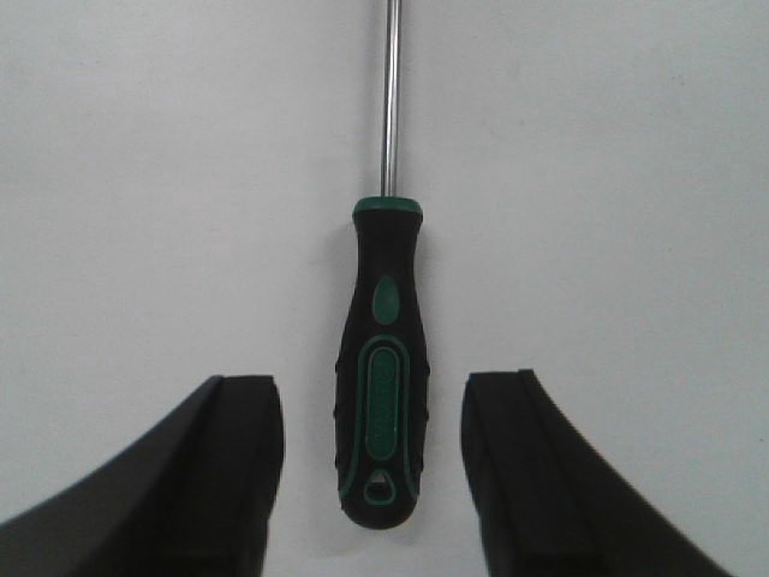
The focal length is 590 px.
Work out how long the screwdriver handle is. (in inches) 4.3 inches
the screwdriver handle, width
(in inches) 1.2 inches
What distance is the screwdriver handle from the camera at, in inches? 7.5 inches
